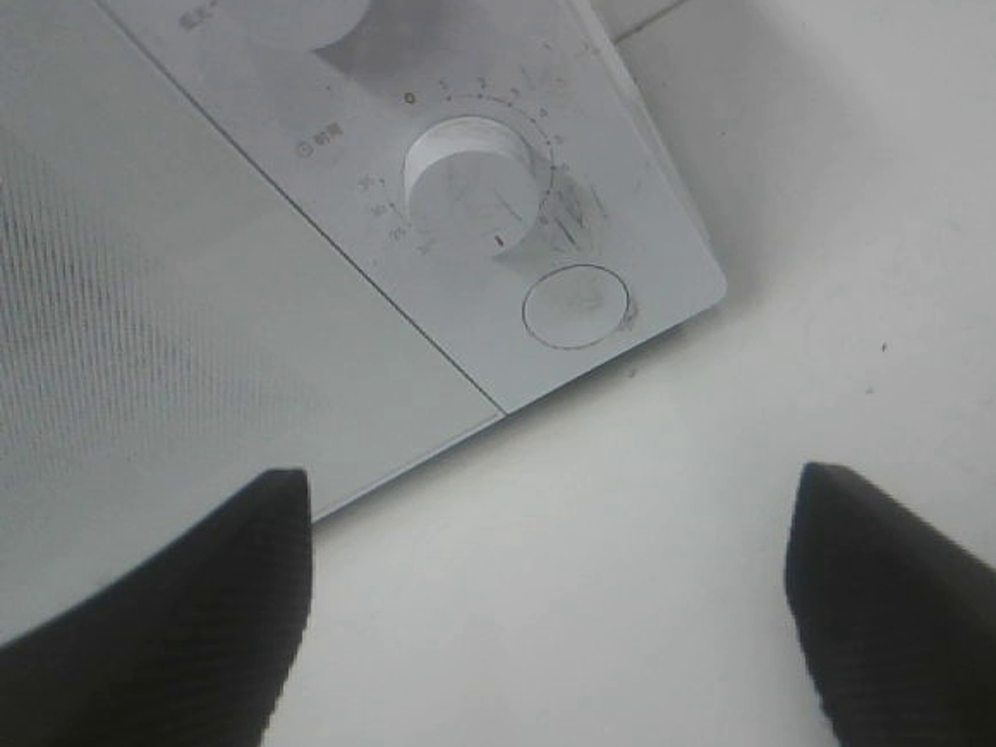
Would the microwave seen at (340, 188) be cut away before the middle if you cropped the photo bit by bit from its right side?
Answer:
no
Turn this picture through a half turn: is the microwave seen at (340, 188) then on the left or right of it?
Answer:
right
